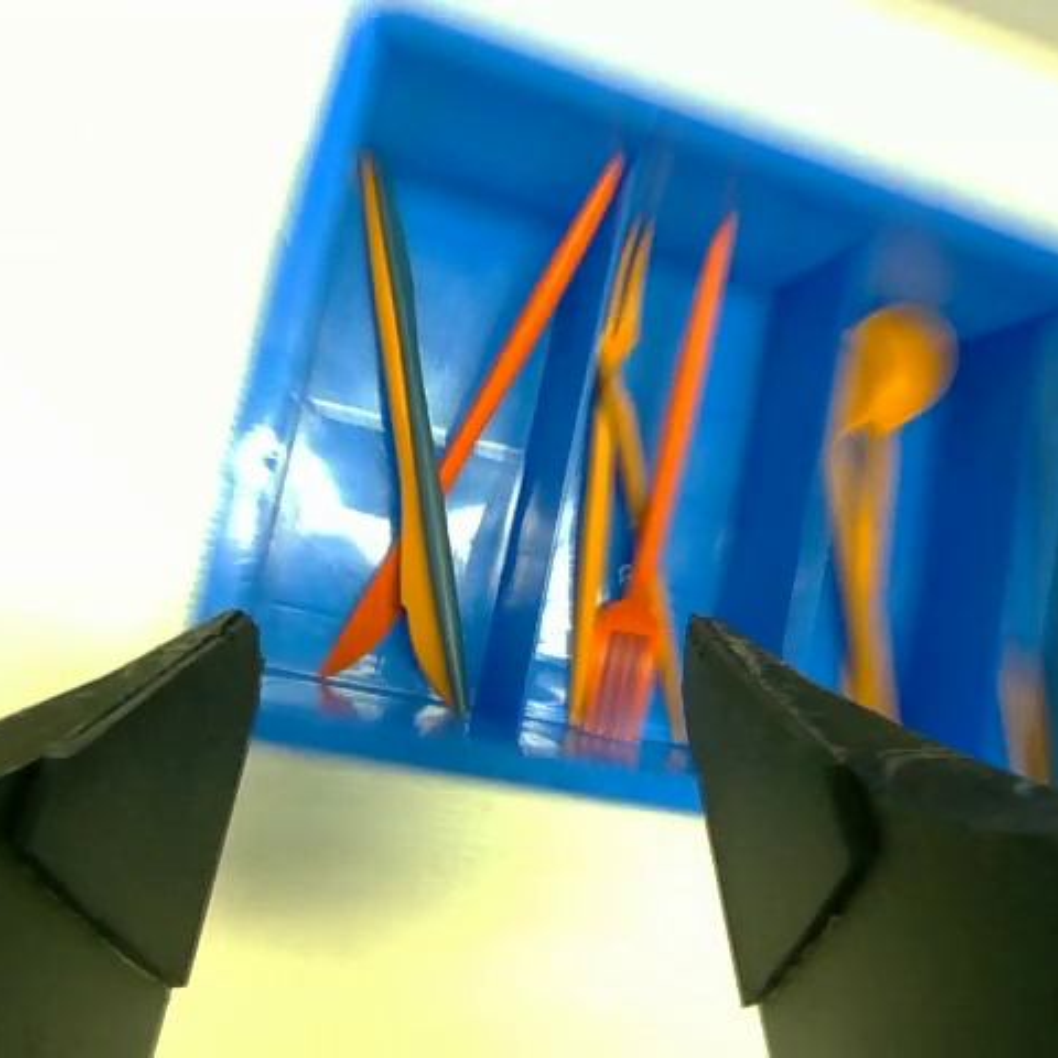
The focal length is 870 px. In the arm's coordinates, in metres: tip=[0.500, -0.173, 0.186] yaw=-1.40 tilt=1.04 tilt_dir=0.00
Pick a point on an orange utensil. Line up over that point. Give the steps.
Orange utensil: pixel (375, 611)
Spot straight below the gripper: (361, 642)
Offset right in the image ≈ 0.004 m
Offset up in the image ≈ 0.011 m
Image right, in the arm's axes = (cos(yaw), sin(yaw)) = (cos(-1.40), sin(-1.40)) = (0.170, -0.985)
Image up, in the arm's axes = (-sin(yaw), cos(yaw)) = (0.985, 0.170)
Move = offset right · image right + offset up · image up = 0.004 · (0.170, -0.985) + 0.011 · (0.985, 0.170) = (0.012, -0.002) m
New position = tip + move = (0.500, -0.173) + (0.012, -0.002) = (0.512, -0.175) m
Length of the move = √(0.012² + (-0.002)²) = 0.012 m
Lined up to begin with (within 0.02 m)? 0.012 < 0.02, so yes
